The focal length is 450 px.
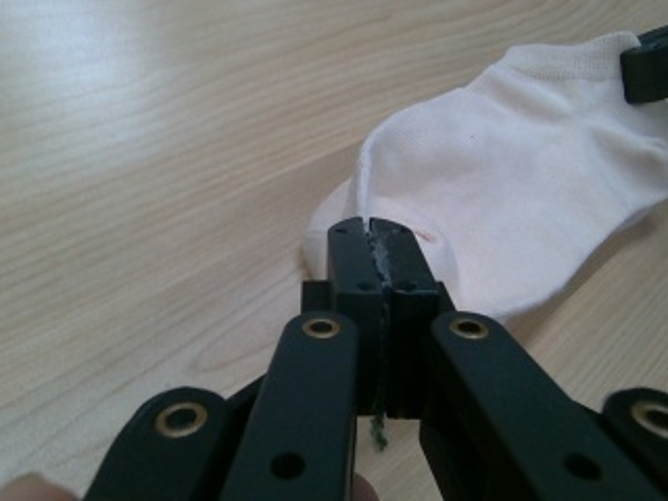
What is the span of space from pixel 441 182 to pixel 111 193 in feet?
0.388

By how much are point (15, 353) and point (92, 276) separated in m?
0.030

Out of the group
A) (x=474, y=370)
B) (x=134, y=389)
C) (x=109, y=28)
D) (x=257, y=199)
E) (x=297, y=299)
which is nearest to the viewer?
(x=474, y=370)

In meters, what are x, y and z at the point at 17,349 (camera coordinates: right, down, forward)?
(-0.091, 0.028, 0.126)

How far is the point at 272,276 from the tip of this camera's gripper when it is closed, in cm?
5.3

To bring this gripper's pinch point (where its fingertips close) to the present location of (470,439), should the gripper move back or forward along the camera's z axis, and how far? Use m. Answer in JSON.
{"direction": "back", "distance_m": 0.054}

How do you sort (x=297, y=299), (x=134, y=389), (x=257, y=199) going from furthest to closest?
1. (x=257, y=199)
2. (x=297, y=299)
3. (x=134, y=389)

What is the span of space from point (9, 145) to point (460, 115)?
0.552 ft

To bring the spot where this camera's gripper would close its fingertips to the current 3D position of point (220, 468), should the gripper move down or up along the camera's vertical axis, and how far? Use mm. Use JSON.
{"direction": "down", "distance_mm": 20}

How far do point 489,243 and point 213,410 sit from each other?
12.0cm

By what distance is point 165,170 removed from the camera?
0.174m

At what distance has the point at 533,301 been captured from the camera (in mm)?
146

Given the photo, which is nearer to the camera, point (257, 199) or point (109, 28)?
point (257, 199)

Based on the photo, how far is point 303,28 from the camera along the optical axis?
0.250m

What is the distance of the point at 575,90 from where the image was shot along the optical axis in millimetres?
191

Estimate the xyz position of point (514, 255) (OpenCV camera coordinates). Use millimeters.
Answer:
(62, 2, 157)

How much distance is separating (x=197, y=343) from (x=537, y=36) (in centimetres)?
30.3

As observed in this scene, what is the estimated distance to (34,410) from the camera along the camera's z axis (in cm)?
11.9

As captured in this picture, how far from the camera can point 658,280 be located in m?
0.202

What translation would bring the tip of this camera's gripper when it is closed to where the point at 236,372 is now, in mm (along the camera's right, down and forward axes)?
(-36, 30, 24)

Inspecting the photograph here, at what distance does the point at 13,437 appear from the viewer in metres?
0.115

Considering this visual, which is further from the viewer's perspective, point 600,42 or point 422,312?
point 600,42

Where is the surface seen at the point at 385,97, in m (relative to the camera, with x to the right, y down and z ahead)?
(0.026, -0.078, 0.231)

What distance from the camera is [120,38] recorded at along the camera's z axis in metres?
0.211

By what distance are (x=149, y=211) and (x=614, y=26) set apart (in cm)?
37.1

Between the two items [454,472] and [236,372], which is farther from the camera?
[236,372]

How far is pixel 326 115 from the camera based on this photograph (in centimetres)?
21.4
